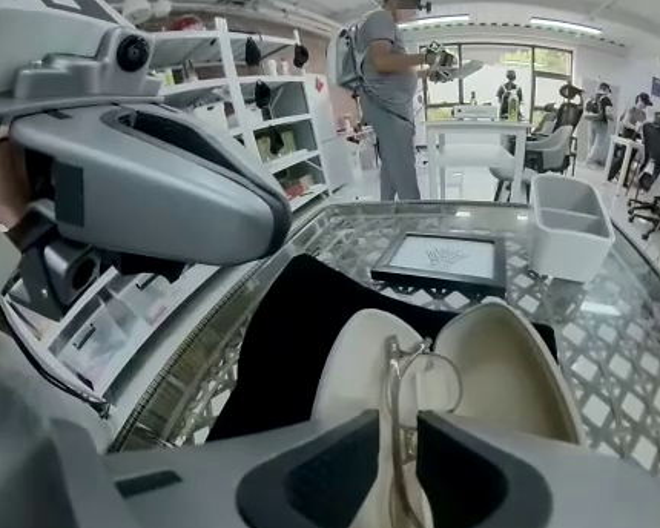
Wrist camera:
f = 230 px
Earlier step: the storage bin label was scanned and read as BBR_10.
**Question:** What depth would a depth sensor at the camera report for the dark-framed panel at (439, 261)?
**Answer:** Depth: 0.8 ft.

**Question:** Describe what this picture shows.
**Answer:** A robot gripper holds a thin, shiny item over an open cream-lined case on a glass-topped table, with shelves, desks and several people in a bright room behind it.

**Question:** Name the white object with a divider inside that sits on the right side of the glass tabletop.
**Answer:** It is a white divided container.

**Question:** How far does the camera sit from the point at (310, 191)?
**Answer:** Roughly 9.3 ft.

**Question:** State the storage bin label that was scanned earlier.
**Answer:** The scanned storage bin label was BBR_10.

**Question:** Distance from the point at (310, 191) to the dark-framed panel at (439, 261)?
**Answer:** About 9.0 ft apart.

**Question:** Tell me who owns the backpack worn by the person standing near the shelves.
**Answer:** I can't tell who owns the backpack from this photo.

